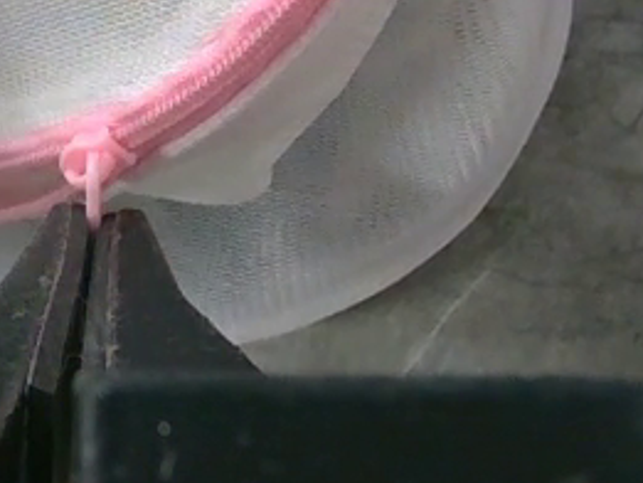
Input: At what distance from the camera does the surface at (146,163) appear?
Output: 14.2 centimetres
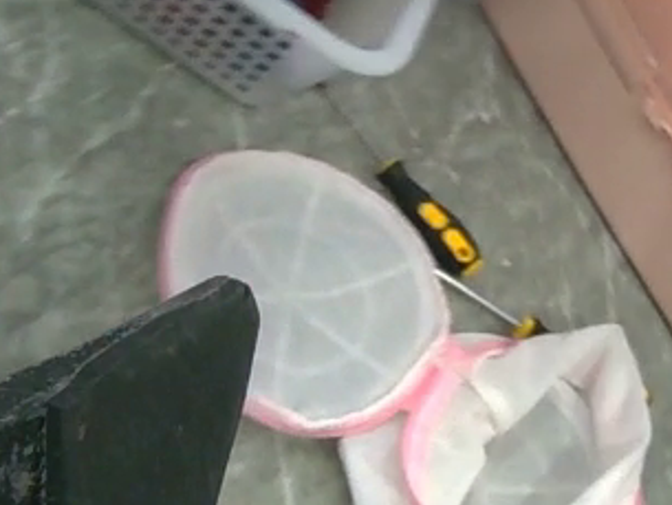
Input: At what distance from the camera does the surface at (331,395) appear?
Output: 47.6 centimetres
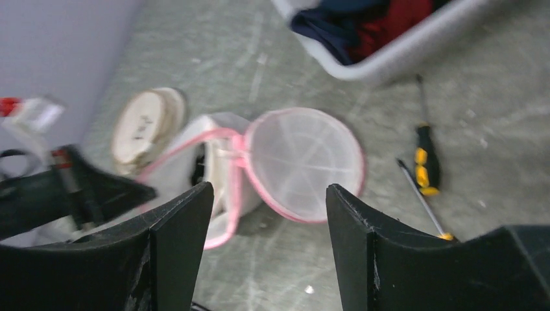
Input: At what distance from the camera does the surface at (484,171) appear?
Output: 30.1 centimetres
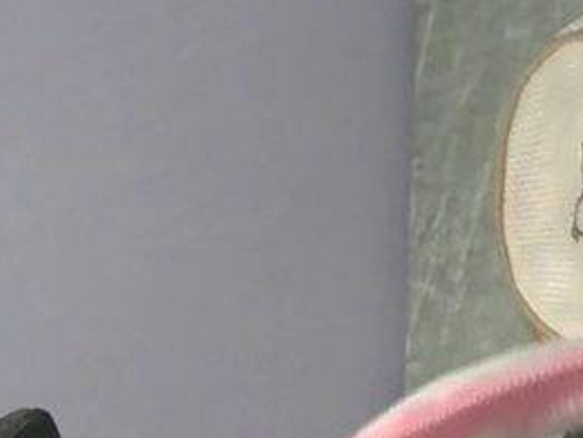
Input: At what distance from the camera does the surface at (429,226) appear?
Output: 73.3 centimetres
